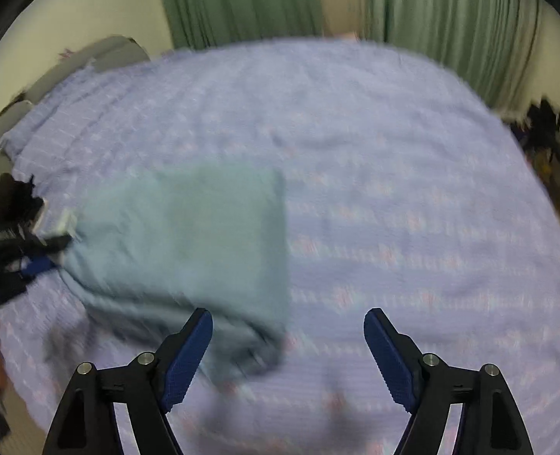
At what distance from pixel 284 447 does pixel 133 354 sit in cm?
17.3

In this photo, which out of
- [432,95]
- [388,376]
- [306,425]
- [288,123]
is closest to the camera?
[388,376]

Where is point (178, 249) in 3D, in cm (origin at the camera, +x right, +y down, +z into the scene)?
(-8.5, 1.8, 18.5)

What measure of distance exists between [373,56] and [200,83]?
64.0 cm

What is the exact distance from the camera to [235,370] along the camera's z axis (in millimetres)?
172

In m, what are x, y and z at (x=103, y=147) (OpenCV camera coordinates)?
(-0.434, -0.205, 0.439)

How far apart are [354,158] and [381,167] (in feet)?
0.130

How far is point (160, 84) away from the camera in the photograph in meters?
0.651

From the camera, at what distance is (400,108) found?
15.57 inches

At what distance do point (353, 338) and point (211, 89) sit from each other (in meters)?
0.587

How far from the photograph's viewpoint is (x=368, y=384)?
156 millimetres

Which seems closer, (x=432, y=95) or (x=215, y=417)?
(x=215, y=417)

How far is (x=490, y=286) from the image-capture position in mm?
186

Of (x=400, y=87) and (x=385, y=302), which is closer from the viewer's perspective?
(x=385, y=302)

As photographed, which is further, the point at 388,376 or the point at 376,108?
the point at 376,108

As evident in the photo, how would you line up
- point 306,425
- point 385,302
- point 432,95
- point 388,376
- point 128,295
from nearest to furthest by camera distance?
point 388,376
point 306,425
point 128,295
point 385,302
point 432,95

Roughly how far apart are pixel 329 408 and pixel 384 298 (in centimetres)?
11.2

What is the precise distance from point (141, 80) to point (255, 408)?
1.241m

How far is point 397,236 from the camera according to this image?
0.239 metres

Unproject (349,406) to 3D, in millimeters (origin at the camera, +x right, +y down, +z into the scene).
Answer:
(56, 146, 146)

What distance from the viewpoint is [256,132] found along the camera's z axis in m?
0.360

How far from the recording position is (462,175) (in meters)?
0.288

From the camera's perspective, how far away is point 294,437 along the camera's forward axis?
0.135 meters
